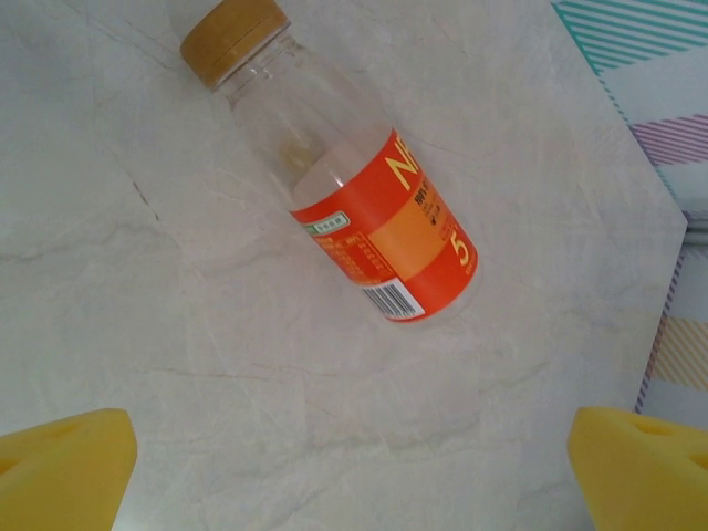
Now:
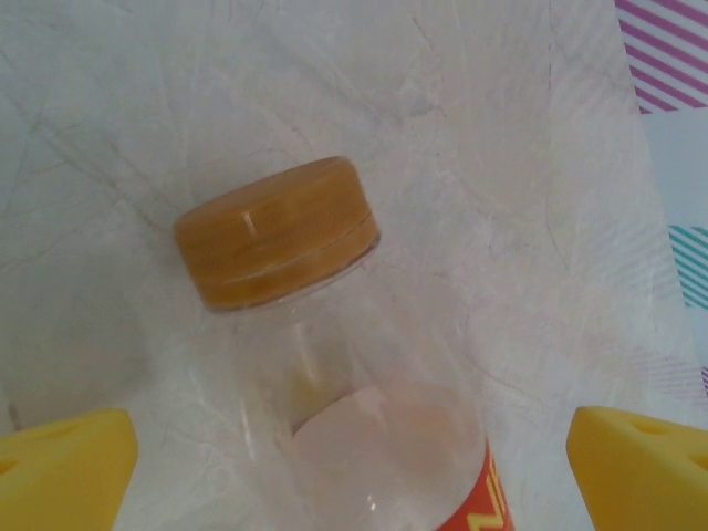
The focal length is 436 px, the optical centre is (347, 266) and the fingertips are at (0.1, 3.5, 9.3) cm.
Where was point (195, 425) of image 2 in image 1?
[233, 188]
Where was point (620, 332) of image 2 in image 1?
[531, 99]
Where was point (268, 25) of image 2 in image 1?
out of view
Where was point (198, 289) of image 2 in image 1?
[203, 80]
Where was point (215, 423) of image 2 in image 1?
[243, 186]
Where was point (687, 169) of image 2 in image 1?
out of view
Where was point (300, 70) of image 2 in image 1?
out of view
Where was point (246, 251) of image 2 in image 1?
[217, 40]
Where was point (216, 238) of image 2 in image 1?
[201, 39]
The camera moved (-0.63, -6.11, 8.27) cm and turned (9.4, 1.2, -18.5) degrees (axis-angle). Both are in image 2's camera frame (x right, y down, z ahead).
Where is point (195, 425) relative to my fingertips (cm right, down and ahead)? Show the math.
Match in image 1: (233, 188)
Lens distortion: small
With the camera's turn undone = (233, 188) rotated by (-9.4, -1.2, 18.5) degrees = (245, 226)
Parallax in y = 226 - 425 = -199 px
Pixels from centre = 226 - 266 = -40 px
Depth = (focal length * move down - pixels from centre * move ahead) / parallax = (436 * (-6.11) - (-40) * 8.27) / (-199) = (-2663.96 - (-330.8)) / (-199) = -2333.16 / (-199) = 11.7 cm
Right of the camera = (x - centre x) * depth / focal length = (195 - 347) * 11.7 / 436 = -4.1 cm
Down from the camera = (y - centre y) * depth / focal length = (425 - 266) * 11.7 / 436 = 4.3 cm
From the fingertips = (right, down, depth) - fingertips = (-4.1, 4.3, 11.7) - (0.1, 3.5, 9.3) = (-4.2, 0.8, 2.4) cm
Is that point where the fingertips would close? no
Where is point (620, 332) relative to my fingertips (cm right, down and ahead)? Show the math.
Match in image 1: (531, 99)
Lens distortion: small
With the camera's turn undone = (531, 99) rotated by (-9.4, -1.2, 18.5) degrees = (544, 238)
Parallax in y = 238 - 332 = -94 px
Pixels from centre = 238 - 266 = -28 px
Depth = (focal length * move down - pixels from centre * move ahead) / parallax = (436 * (-6.11) - (-28) * 8.27) / (-94) = (-2663.96 - (-231.56)) / (-94) = -2432.4 / (-94) = 25.9 cm
Right of the camera ~ 16.4 cm
Down from the camera ~ 3.9 cm
From the fingertips = (right, down, depth) - fingertips = (16.4, 3.9, 25.9) - (0.1, 3.5, 9.3) = (16.3, 0.4, 16.6) cm
Is that point where the fingertips would close? no
